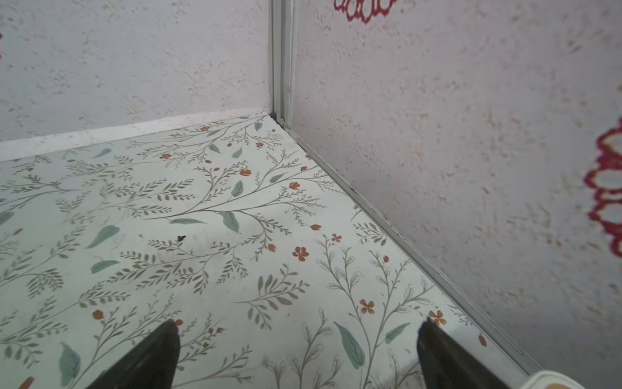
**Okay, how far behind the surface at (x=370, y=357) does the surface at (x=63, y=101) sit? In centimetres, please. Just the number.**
16.3

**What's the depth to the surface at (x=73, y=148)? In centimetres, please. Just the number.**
34.9

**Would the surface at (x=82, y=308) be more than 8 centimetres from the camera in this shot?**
yes

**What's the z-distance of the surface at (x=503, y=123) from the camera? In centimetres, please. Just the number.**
22.2

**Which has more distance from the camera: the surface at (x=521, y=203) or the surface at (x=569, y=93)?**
surface at (x=521, y=203)

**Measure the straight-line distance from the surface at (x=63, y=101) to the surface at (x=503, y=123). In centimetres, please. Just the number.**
56.9

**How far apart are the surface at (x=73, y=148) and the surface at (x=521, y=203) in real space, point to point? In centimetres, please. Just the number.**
56.2

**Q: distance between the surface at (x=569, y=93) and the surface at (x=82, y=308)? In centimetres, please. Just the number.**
40.8

